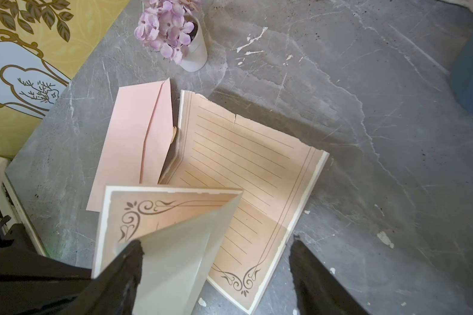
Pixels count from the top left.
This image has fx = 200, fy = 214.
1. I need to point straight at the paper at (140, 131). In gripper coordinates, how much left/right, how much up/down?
left 125 mm and down 61 mm
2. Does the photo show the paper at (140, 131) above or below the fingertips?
above
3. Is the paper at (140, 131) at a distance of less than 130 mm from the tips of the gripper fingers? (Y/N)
N
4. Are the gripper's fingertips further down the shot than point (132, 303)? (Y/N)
N
